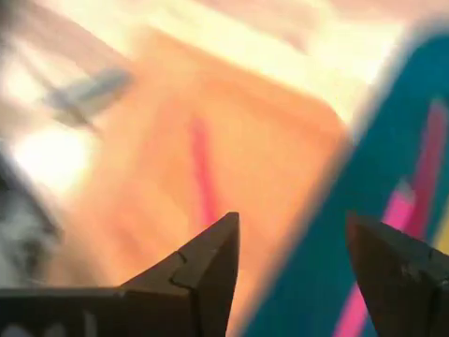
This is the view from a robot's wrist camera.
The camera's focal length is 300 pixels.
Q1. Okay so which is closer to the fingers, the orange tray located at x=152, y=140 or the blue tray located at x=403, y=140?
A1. the blue tray

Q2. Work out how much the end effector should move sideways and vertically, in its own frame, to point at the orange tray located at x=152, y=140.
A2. left 5.1 inches, then down 1.1 inches

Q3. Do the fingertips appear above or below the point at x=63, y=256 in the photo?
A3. above

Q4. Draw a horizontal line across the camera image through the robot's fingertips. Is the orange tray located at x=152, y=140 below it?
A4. no

